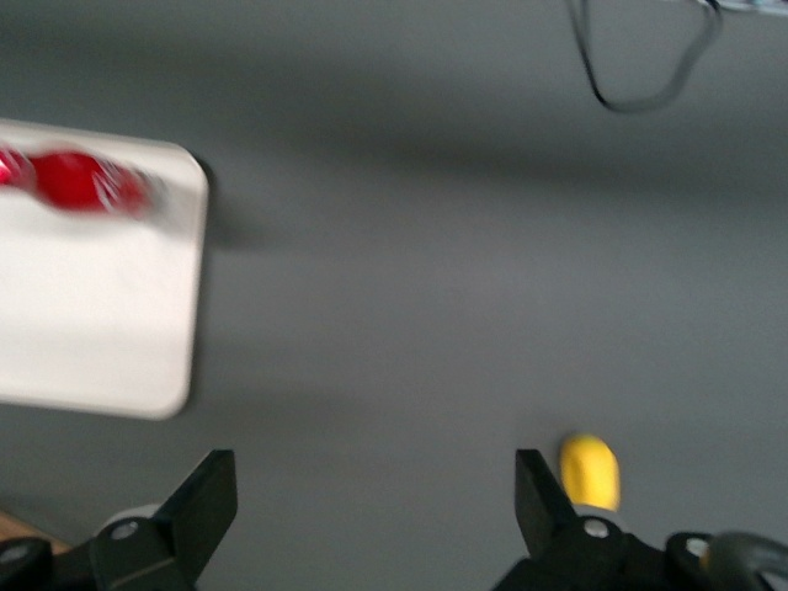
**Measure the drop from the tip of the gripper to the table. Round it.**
33 cm

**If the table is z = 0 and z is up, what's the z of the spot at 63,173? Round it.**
13 cm

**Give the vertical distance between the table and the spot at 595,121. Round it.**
0 cm

